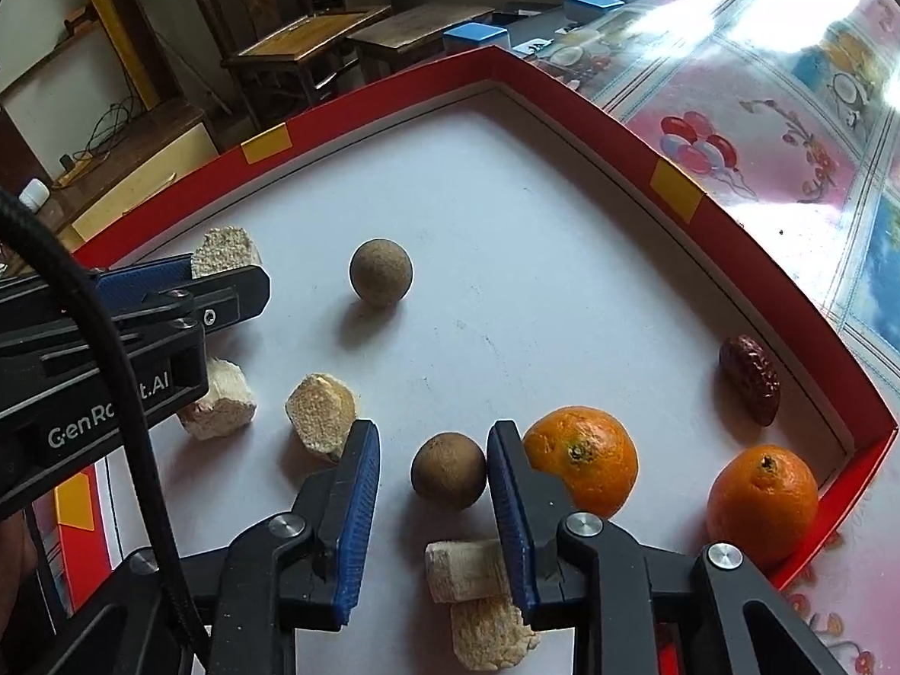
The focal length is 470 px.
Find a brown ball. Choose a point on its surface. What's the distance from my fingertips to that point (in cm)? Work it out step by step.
Where the fingertips would meet: at (429, 448), depth ≈ 12.9 cm
Brown ball: at (449, 471), depth ≈ 11.5 cm
Ahead = object depth - fingertip depth = 11.5 - 12.9 = -1.4 cm
Right of the fingertips ≈ 0.5 cm
Down from the fingertips ≈ 0.2 cm
Total distance = √(ahead² + right² + down²) = √((-1.4)² + 0.5² + 0.2²) = 1.5 cm
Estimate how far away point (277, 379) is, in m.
0.164
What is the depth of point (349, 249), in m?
0.193
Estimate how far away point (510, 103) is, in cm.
23.2
